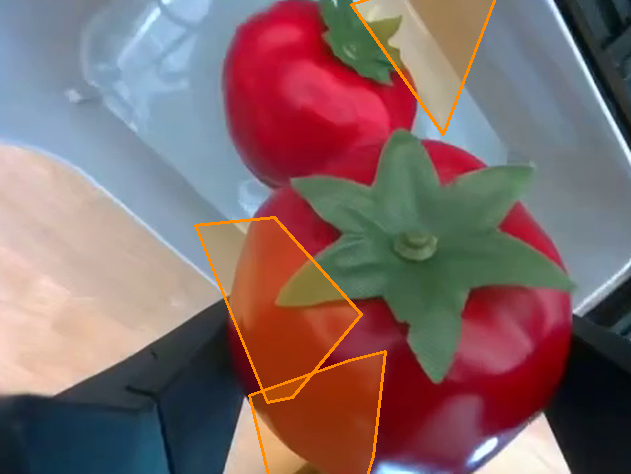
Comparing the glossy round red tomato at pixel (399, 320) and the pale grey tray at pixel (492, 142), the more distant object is the pale grey tray.
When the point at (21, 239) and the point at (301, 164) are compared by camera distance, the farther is the point at (21, 239).
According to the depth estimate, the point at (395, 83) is 15 cm from the camera.
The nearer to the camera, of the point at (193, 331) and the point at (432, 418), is the point at (432, 418).
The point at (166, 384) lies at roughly 6 cm from the camera.
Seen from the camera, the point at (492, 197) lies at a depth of 7 cm.
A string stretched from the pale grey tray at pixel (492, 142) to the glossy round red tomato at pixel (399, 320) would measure 17 cm.
